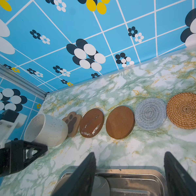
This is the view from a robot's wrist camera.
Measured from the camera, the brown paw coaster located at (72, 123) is 527mm away.
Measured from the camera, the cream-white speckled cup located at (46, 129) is 390mm away.
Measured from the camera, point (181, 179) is 52mm away.
